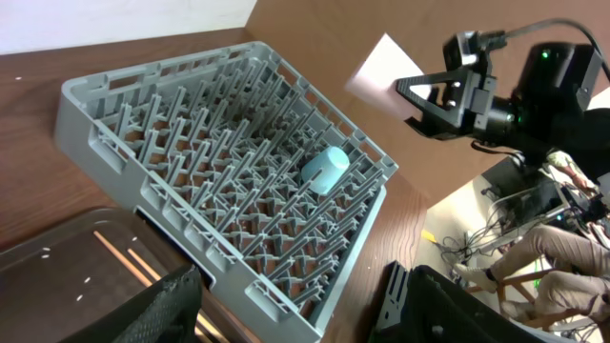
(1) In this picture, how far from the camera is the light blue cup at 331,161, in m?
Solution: ~0.600 meters
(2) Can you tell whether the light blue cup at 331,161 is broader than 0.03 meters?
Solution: yes
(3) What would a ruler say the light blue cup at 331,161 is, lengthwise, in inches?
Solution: ~3.7 inches
